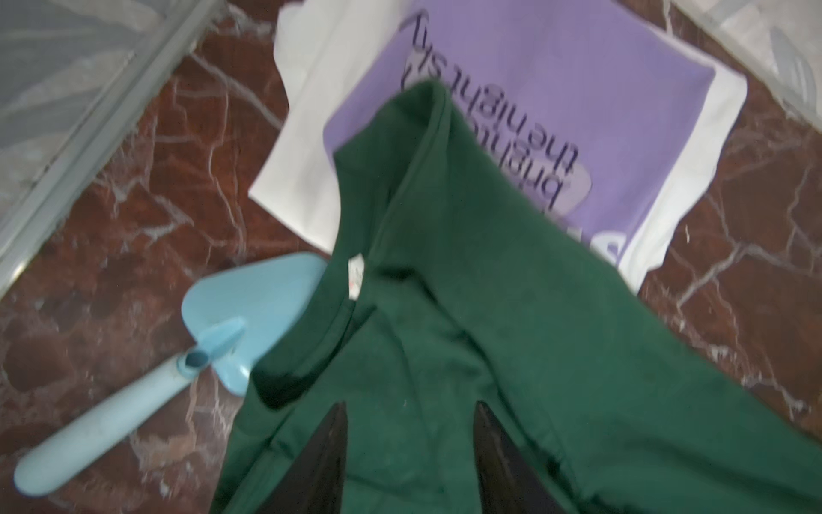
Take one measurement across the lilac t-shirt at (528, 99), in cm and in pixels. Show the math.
Real size ≈ 18.9 cm
Opposite edges: (387, 45), (677, 157)
Size in pixels = √((677 - 387)² + (157 - 45)²) = 311 px
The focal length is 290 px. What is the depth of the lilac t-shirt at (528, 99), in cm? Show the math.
Depth = focal length · real size / size in pixels = 290 · 18.9 / 311 = 17.6 cm
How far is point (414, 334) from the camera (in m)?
0.186
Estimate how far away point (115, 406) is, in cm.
16.3
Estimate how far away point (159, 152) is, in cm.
19.5
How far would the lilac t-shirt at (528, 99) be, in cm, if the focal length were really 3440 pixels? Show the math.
Depth = focal length · real size / size in pixels = 3440 · 18.9 / 311 = 209.1 cm
